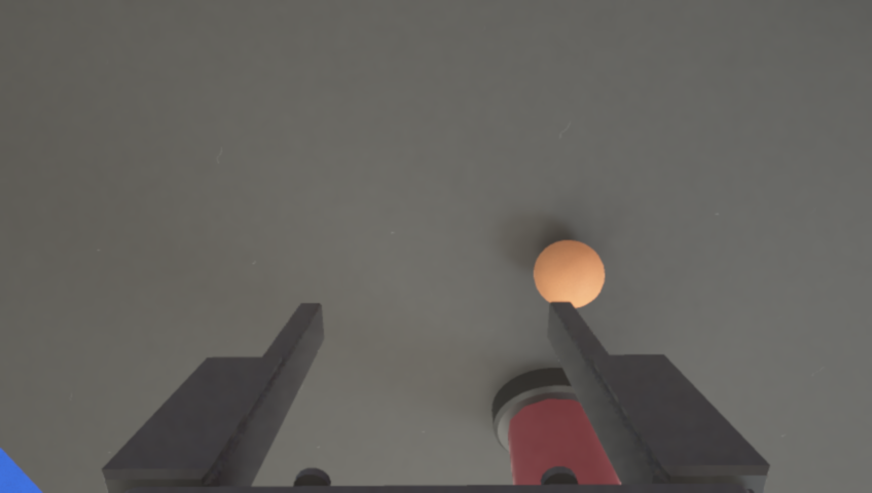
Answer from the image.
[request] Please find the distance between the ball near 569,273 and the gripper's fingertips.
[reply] 13.3 cm.
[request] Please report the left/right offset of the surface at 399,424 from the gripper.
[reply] Left: 3.0 cm.
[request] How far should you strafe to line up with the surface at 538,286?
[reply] Right: 6.0 cm.
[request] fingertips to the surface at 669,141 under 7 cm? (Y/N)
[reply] N.
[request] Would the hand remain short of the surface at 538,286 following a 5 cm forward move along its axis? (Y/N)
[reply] Y.
